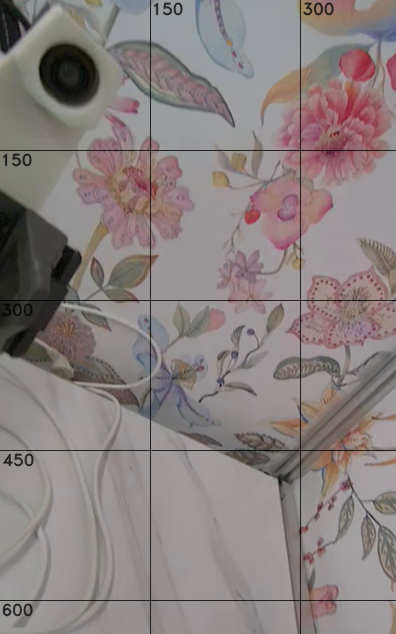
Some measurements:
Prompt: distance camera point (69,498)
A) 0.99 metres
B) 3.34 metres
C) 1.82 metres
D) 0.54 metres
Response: D

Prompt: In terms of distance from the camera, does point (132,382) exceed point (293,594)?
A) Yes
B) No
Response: A

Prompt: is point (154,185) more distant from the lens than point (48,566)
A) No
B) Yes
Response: B

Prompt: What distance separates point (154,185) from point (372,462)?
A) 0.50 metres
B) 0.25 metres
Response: A

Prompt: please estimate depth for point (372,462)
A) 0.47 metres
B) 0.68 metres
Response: B

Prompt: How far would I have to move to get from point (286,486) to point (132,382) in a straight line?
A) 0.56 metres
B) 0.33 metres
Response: B

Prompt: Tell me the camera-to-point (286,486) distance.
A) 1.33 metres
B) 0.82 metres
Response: B

